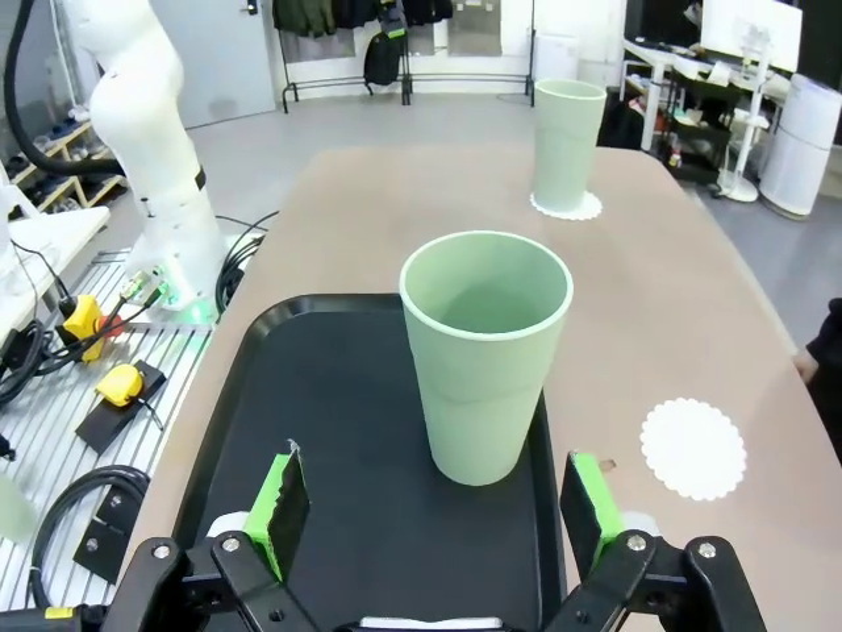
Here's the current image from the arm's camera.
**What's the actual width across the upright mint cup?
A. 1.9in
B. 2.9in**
B

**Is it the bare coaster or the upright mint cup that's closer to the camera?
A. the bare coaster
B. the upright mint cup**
B

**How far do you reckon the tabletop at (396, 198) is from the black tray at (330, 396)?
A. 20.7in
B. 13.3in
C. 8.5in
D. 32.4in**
B

